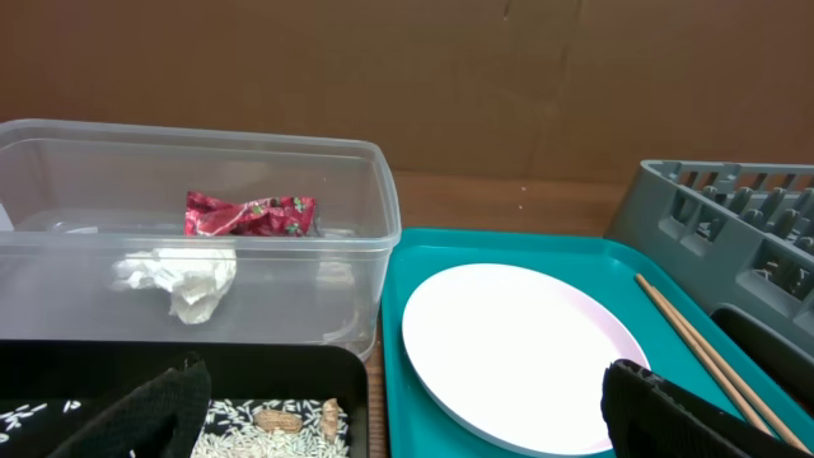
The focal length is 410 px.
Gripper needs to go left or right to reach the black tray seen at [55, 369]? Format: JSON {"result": "left"}
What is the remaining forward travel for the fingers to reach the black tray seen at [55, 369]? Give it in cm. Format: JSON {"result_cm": 10.7}
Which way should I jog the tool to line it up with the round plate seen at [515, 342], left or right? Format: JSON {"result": "right"}
